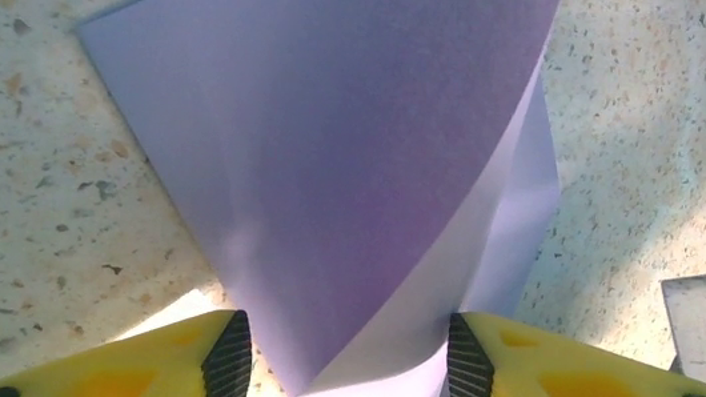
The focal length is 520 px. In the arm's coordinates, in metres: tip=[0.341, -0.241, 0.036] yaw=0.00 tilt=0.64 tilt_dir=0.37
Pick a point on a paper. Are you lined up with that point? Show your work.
Paper: pixel (328, 96)
Where the gripper would land if it went straight down: (309, 302)
Gap right in the image ≈ 0.006 m
Gap up in the image ≈ 0.041 m
Image right, in the arm's axes = (cos(yaw), sin(yaw)) = (cos(0.00), sin(0.00)) = (1.000, 0.000)
Image up, in the arm's axes = (-sin(yaw), cos(yaw)) = (0.000, 1.000)
Move = gap right · image right + gap up · image up = 0.006 · (1.000, 0.000) + 0.041 · (0.000, 1.000) = (0.006, 0.041) m
New position = tip + move = (0.341, -0.241) + (0.006, 0.041) = (0.347, -0.200) m
Distance to move = √(0.006² + 0.041²) = 0.041 m
Lined up (within 0.02 m)? 0.041 ≥ 0.02, so no
